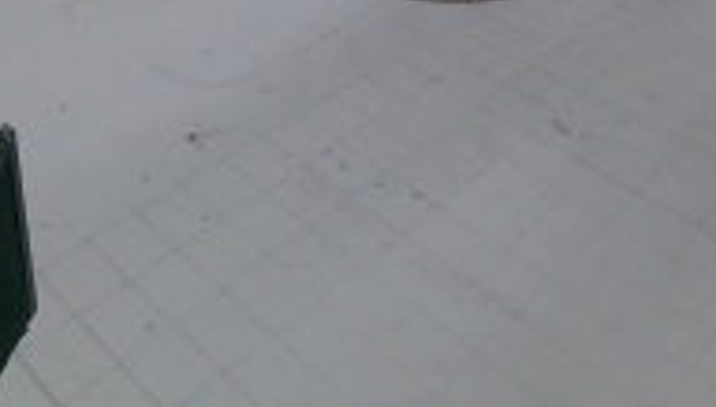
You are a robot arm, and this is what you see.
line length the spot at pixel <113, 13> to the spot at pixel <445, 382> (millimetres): 239
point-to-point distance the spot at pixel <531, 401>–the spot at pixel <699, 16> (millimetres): 247
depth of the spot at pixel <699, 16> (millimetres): 398
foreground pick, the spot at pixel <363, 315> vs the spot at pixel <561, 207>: spot at pixel <363, 315>
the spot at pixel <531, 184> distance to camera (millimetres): 304
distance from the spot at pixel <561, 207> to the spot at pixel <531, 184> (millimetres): 14
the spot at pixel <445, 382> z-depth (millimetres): 242
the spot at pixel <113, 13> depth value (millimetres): 374
